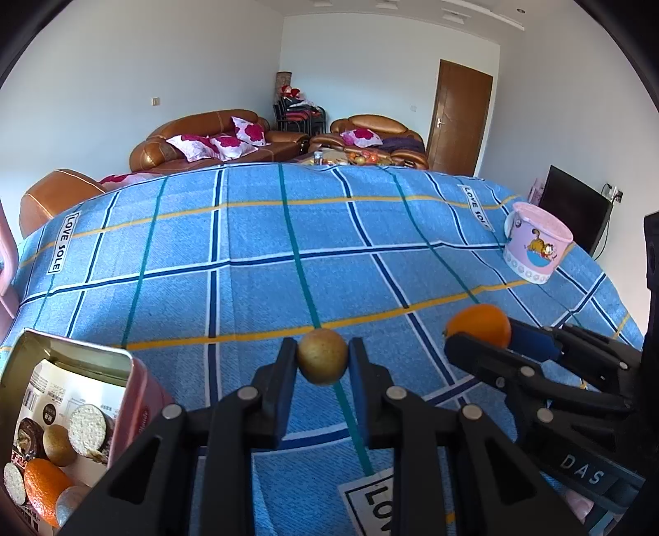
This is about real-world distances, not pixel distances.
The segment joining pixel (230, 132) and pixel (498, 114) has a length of 12.5 ft.
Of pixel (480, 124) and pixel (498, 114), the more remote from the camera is pixel (480, 124).
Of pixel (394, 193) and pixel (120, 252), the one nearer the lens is pixel (120, 252).
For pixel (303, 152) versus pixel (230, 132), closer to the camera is pixel (230, 132).
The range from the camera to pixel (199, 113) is 7.2 ft.
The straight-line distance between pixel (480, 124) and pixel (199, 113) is 13.2 ft.
